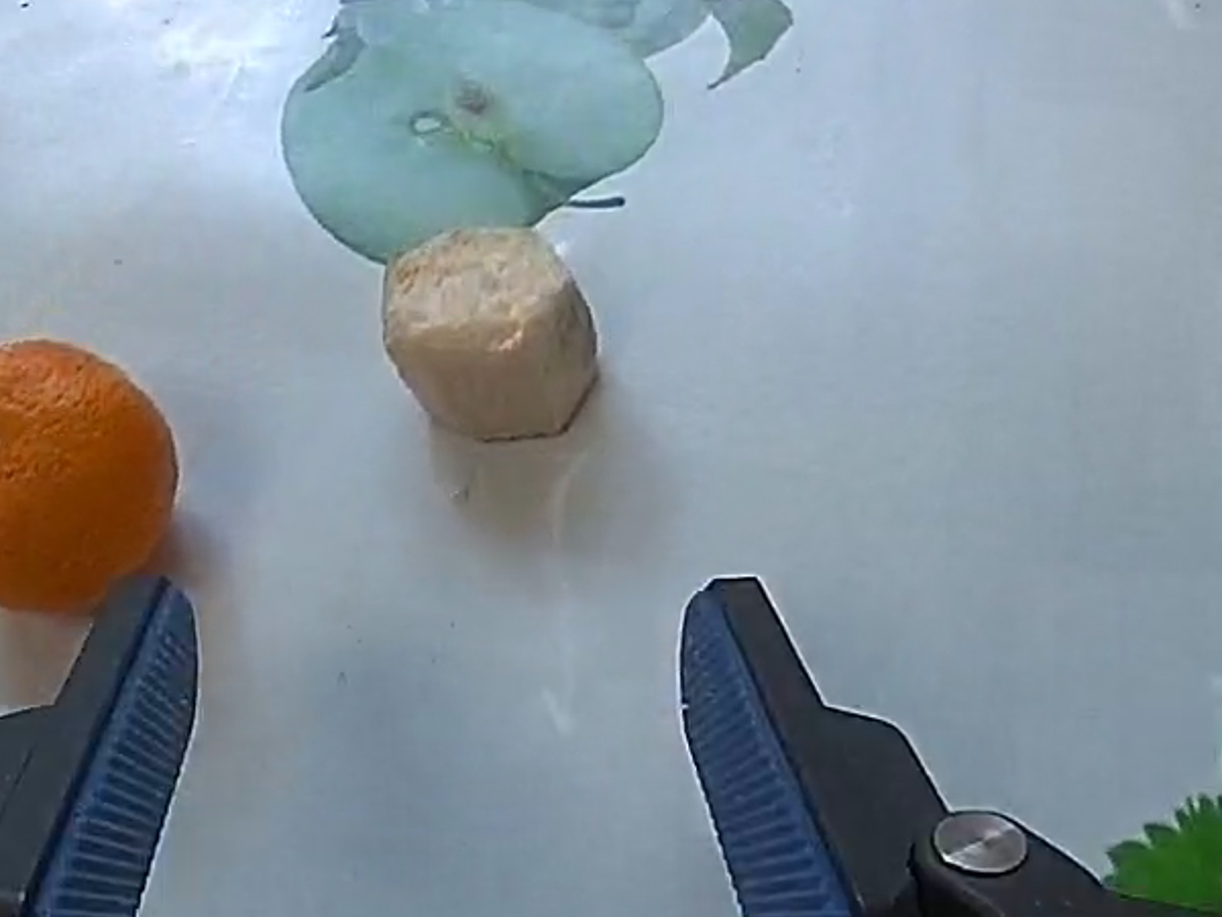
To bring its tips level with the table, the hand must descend 2 cm.
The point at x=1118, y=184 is 0 cm above the table.
